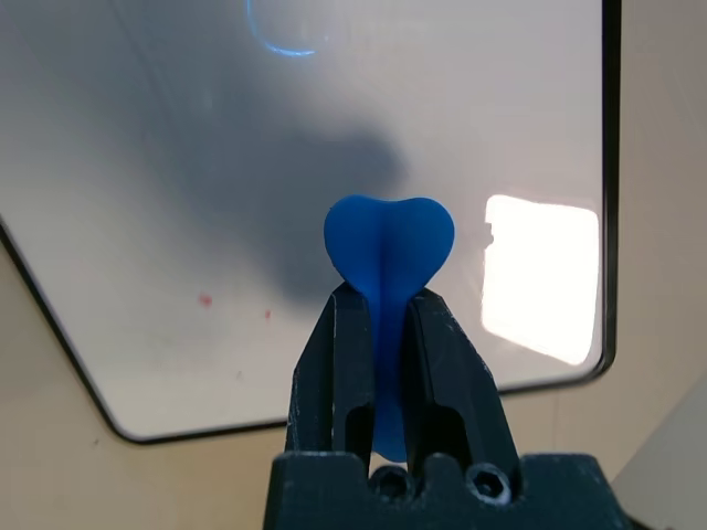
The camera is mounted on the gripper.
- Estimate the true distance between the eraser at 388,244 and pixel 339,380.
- Roughly 4.0 centimetres
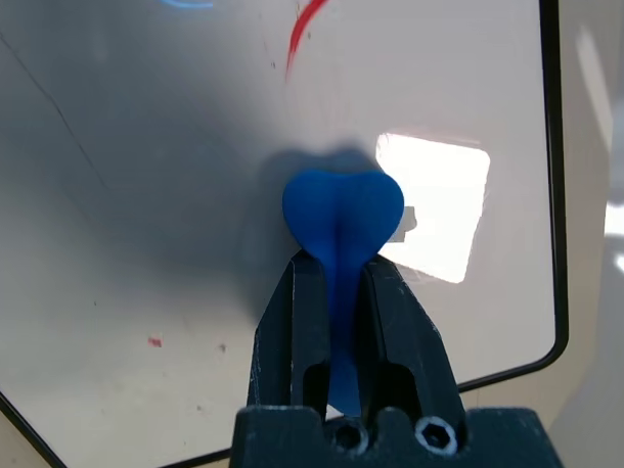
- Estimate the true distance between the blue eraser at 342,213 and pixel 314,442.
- Roughly 6.6 centimetres
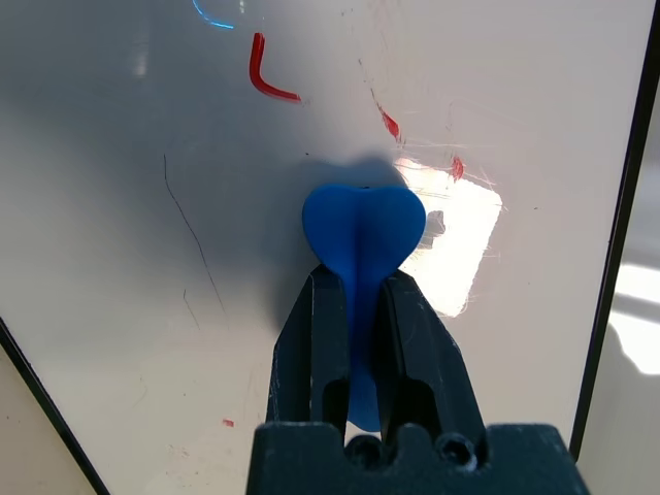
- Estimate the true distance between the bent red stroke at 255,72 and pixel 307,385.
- Roughly 8.3 centimetres
